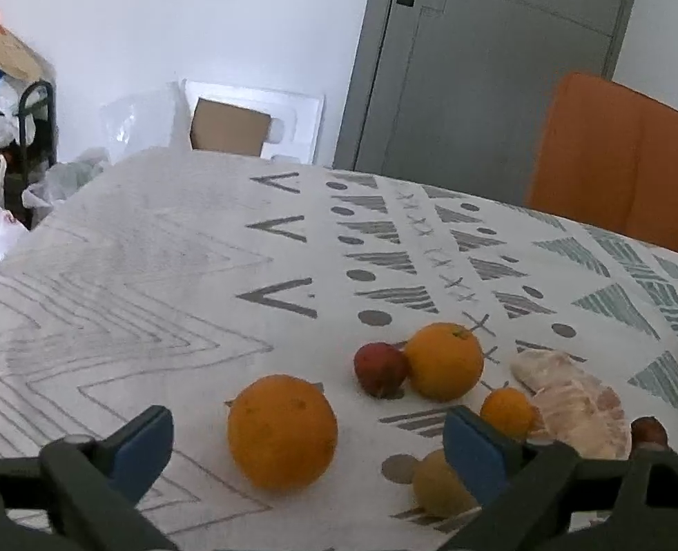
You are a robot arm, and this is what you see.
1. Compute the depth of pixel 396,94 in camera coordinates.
The camera is 63.2 in from pixel 396,94.
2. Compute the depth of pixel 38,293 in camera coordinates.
The camera is 9.6 in from pixel 38,293.
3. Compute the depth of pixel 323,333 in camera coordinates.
The camera is 10.5 in from pixel 323,333.
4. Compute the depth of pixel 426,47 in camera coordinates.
The camera is 60.0 in from pixel 426,47.
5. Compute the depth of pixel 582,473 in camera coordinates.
The camera is 3.4 in from pixel 582,473.
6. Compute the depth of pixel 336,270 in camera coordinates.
The camera is 12.8 in from pixel 336,270.
